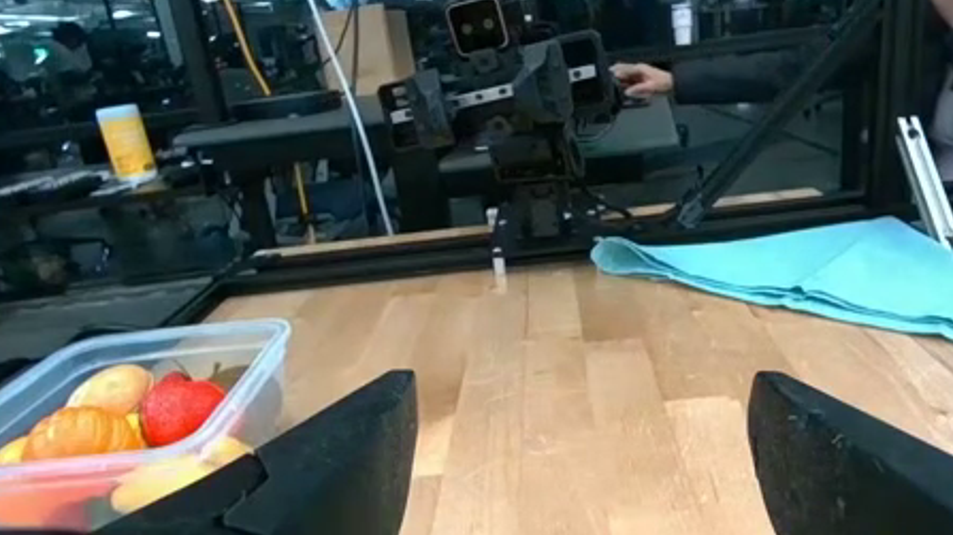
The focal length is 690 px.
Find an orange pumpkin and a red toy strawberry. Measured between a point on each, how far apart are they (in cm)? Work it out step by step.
Orange pumpkin: at (84, 431), depth ~ 36.8 cm
Red toy strawberry: at (180, 403), depth ~ 39.5 cm
Gap across the image ~ 4.0 cm
Depth gap = 39.5 - 36.8 = 2.7 cm
Distance = sqrt(gap across the image**2 + depth gap**2) = sqrt(4.0**2 + 2.7**2) = 4.8 cm
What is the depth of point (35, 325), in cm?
314.4
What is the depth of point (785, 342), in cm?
51.2
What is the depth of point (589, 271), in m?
0.705
